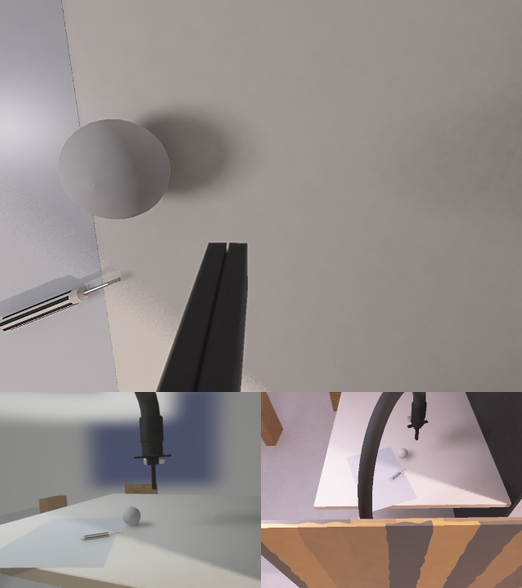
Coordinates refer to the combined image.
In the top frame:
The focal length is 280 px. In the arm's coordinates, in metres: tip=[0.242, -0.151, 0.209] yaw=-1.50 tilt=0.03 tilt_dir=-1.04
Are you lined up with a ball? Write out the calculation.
Ball: pixel (114, 169)
Spot straight below the gripper: (242, 174)
Offset right in the image ≈ -0.059 m
Offset up in the image ≈ 0.017 m
Image right, in the arm's axes = (cos(yaw), sin(yaw)) = (cos(-1.50), sin(-1.50)) = (0.071, -0.997)
Image up, in the arm's axes = (-sin(yaw), cos(yaw)) = (0.997, 0.071)
Move = offset right × image right + offset up × image up = -0.059 × (0.071, -0.997) + 0.017 × (0.997, 0.071) = (0.013, 0.060) m
Goal = tip + move = (0.242, -0.151) + (0.013, 0.060) = (0.255, -0.091) m
Length of the move = √(0.013² + 0.060²) = 0.061 m
Lined up (within 0.02 m)? 0.061 ≥ 0.02, so no
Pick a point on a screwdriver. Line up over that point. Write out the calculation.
Screwdriver: pixel (49, 307)
Spot straight below the gripper: (242, 174)
Offset right in the image ≈ -0.149 m
Offset up in the image ≈ -0.102 m
Image right, in the arm's axes = (cos(yaw), sin(yaw)) = (cos(-1.50), sin(-1.50)) = (0.071, -0.997)
Image up, in the arm's axes = (-sin(yaw), cos(yaw)) = (0.997, 0.071)
Move = offset right × image right + offset up × image up = -0.149 × (0.071, -0.997) + (-0.102) × (0.997, 0.071) = (-0.112, 0.141) m
Goal = tip + move = (0.242, -0.151) + (-0.112, 0.141) = (0.130, -0.010) m
Length of the move = √((-0.112)² + 0.141²) = 0.180 m
Already lined up (within 0.02 m)? 0.180 ≥ 0.02, so no
